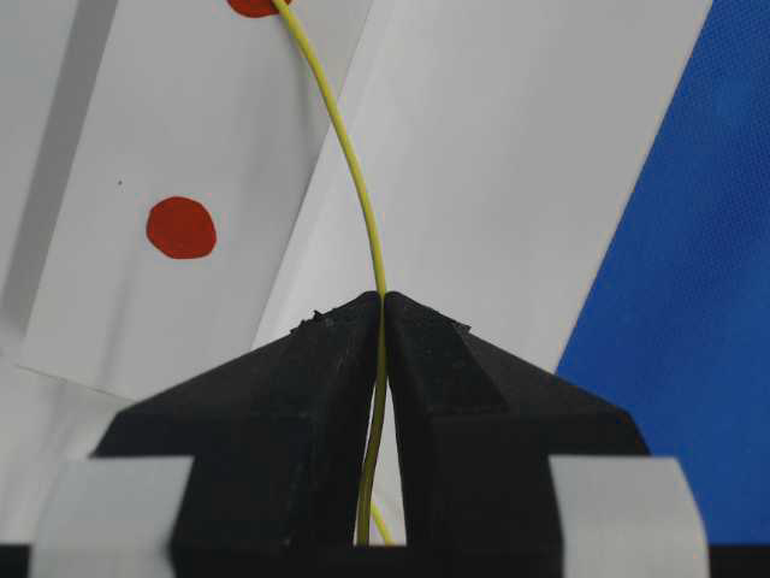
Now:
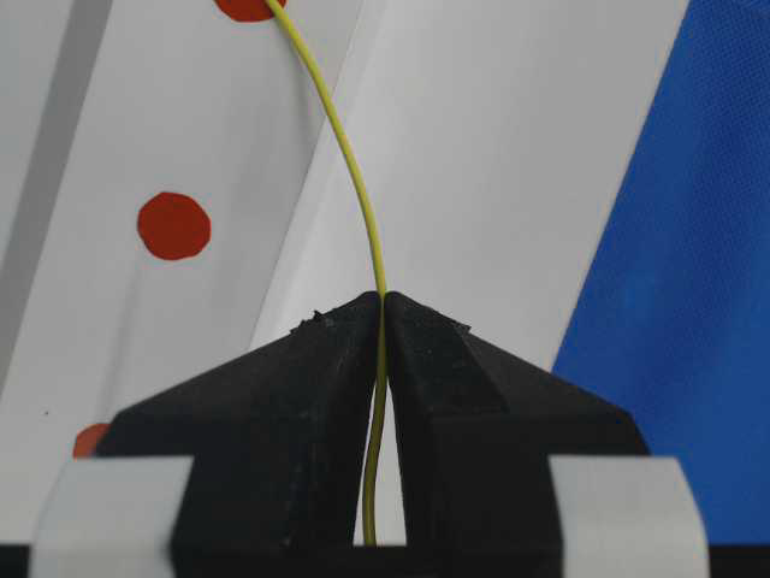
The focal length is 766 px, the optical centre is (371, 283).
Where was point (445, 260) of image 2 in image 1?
[532, 49]
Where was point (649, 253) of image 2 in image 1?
[742, 57]
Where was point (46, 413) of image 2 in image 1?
[120, 183]
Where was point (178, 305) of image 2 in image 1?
[259, 69]
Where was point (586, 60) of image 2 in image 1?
out of view
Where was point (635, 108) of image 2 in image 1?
out of view
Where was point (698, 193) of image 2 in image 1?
out of view
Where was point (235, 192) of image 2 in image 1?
out of view
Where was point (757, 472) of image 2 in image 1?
out of view
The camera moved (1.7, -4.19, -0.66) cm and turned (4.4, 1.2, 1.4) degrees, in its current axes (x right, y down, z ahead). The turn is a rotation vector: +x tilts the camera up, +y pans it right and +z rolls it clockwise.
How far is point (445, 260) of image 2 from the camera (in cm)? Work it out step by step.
Match in image 1: (532, 49)
Lens distortion: small
With the camera's turn undone = (532, 49) rotated by (-4.4, -1.2, -1.4) degrees = (507, 109)
Disparity in y = 109 − 260 = -151 px
Pixels from centre = 109 − 283 = -174 px
Depth = (focal length × move down − pixels from centre × move ahead) ÷ disparity = (766 × (-4.19) − (-174) × (-0.66)) ÷ (-151) = (-3209.54 − 114.84) ÷ (-151) = -3324.38 ÷ (-151) = 22.0 cm
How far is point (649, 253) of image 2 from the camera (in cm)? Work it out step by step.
Match in image 1: (742, 57)
Lens distortion: small
With the camera's turn undone = (742, 57) rotated by (-4.4, -1.2, -1.4) degrees = (711, 113)
Disparity in y = 113 − 253 = -140 px
Pixels from centre = 113 − 283 = -170 px
Depth = (focal length × move down − pixels from centre × move ahead) ÷ disparity = (766 × (-4.19) − (-170) × (-0.66)) ÷ (-140) = (-3209.54 − 112.2) ÷ (-140) = -3321.74 ÷ (-140) = 23.7 cm
